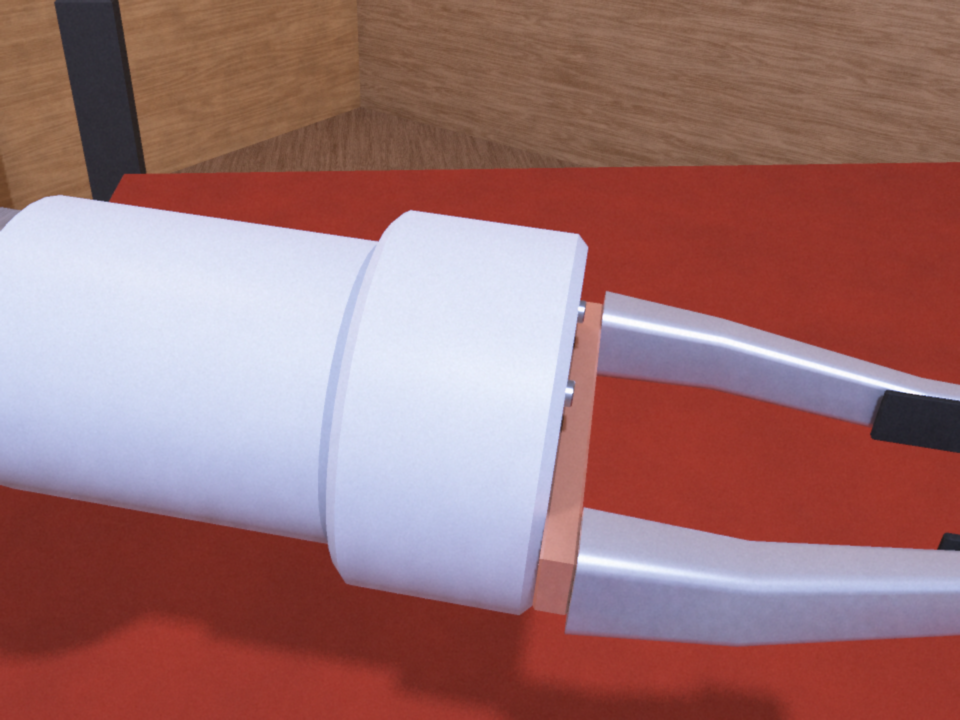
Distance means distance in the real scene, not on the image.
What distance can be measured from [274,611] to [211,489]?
0.249m

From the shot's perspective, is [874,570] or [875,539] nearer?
[874,570]

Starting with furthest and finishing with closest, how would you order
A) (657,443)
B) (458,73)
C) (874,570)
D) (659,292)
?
1. (458,73)
2. (659,292)
3. (657,443)
4. (874,570)

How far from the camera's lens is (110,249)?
0.184 metres

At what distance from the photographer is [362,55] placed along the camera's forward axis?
3.083m

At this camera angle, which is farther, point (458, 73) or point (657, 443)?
point (458, 73)

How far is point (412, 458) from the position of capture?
16.4 centimetres

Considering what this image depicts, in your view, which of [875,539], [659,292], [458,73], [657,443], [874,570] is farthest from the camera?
[458,73]

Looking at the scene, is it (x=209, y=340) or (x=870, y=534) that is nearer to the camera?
(x=209, y=340)

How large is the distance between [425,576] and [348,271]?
5.8 cm

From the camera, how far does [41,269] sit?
18.1 cm

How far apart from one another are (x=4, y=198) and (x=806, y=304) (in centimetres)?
211.8

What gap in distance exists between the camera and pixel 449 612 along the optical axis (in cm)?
41.5

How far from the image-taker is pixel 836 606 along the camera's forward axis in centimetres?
15.6

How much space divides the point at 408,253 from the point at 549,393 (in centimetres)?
3.8

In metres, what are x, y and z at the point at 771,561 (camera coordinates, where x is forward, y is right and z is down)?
(0.157, 0.047, 0.033)

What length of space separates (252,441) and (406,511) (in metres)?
0.032

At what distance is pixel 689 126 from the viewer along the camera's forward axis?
2529 mm

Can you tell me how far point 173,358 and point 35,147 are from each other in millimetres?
2393

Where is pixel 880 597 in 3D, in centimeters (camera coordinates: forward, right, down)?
(15.6, 6.5, 3.8)

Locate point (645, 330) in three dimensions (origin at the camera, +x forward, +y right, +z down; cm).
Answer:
(22.6, 3.9, -0.7)

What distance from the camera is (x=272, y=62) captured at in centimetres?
280.7

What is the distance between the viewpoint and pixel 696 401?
1.833ft
